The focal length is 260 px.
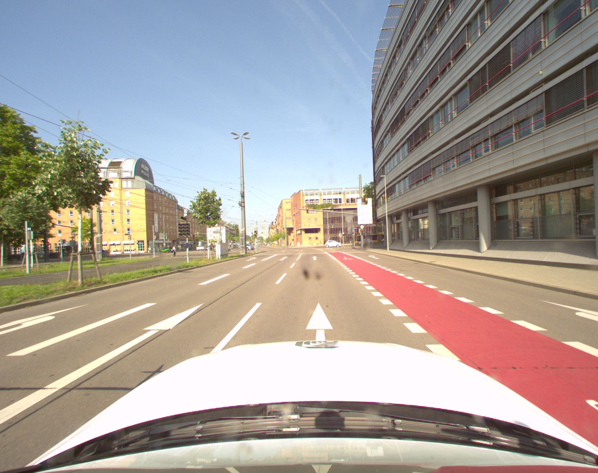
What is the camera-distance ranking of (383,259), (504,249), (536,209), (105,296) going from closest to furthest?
1. (105,296)
2. (536,209)
3. (504,249)
4. (383,259)

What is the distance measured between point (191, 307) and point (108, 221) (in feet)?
304

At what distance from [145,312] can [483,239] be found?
16.8m

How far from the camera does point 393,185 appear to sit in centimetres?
2867

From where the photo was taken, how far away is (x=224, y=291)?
8433 mm

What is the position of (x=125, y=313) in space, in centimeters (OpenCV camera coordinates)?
(-374, 166, 591)

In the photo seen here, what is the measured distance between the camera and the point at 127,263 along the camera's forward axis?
27733 mm

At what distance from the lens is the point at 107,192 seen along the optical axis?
1081 cm

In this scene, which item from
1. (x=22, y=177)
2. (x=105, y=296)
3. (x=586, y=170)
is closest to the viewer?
(x=105, y=296)

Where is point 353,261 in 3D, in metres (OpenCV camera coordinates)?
(3.99, 1.79, 18.67)

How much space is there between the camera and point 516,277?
8.80 metres

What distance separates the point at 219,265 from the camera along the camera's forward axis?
1780 cm

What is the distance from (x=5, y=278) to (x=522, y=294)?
25201 mm

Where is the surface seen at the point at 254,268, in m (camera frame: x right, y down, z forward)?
(-2.51, 1.83, 15.25)

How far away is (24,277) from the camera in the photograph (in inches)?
663

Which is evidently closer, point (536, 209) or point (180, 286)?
point (180, 286)

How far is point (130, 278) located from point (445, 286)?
12.7m

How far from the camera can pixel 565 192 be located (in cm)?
1115

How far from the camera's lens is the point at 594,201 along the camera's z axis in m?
9.12

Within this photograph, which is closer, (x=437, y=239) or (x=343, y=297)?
(x=343, y=297)

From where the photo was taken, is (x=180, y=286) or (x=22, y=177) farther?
(x=22, y=177)

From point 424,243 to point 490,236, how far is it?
27.9ft

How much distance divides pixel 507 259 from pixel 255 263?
15.0 m
